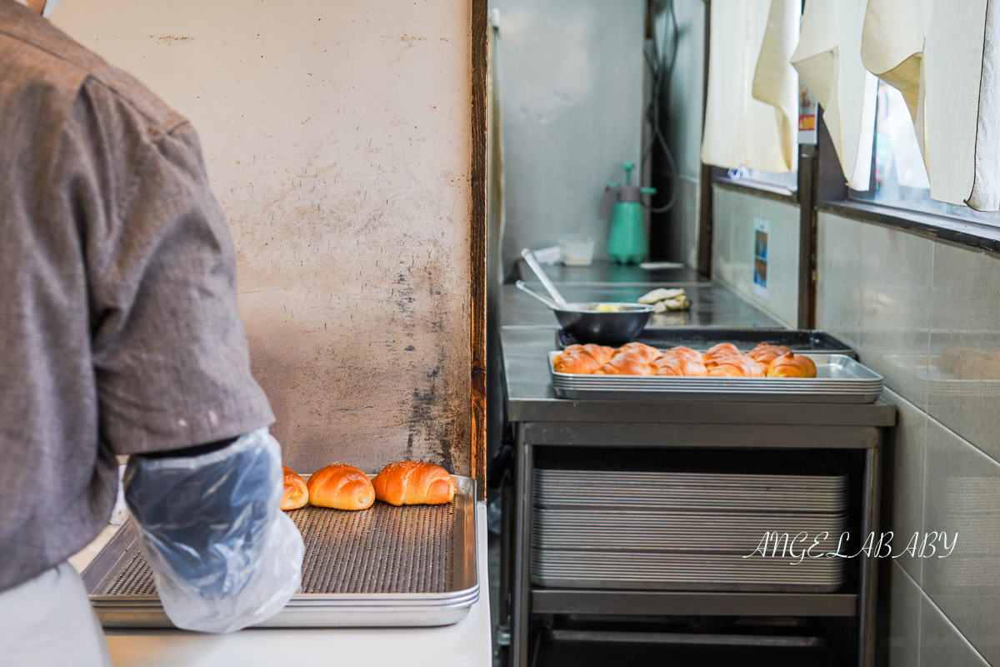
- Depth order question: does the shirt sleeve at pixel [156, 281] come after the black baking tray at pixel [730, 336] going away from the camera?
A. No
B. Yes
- A
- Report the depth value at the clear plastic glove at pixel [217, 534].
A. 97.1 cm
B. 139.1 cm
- B
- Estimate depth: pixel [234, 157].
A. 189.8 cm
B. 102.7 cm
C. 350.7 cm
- A
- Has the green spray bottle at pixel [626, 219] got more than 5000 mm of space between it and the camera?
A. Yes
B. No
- B
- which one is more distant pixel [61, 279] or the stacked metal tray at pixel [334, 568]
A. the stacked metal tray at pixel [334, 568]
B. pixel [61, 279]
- A
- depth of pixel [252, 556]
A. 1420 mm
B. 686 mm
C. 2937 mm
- A
